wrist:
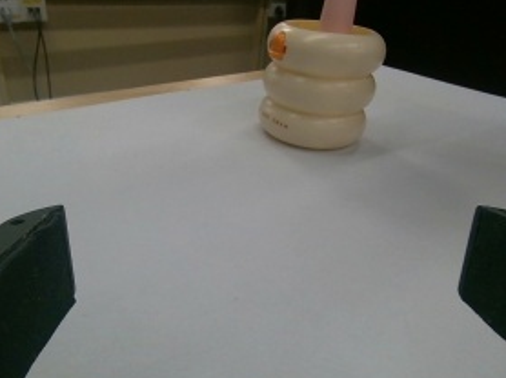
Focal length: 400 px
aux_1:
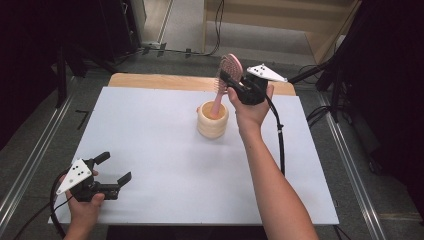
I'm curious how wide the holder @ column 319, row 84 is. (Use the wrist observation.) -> ~3.8 inches
